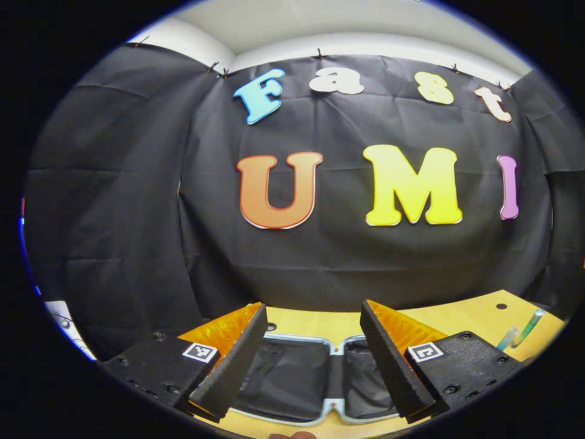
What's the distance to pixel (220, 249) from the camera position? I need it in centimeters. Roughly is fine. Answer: The camera is 68 cm from pixel (220, 249).
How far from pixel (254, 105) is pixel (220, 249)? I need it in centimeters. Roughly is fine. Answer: Best guess: 68 cm.
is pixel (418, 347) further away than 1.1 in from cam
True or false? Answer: True
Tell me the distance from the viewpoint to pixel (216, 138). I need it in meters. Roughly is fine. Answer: Depth: 0.71 m.
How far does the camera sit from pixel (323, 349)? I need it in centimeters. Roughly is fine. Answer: It's about 34 cm away.
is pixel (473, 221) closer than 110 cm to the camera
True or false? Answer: True
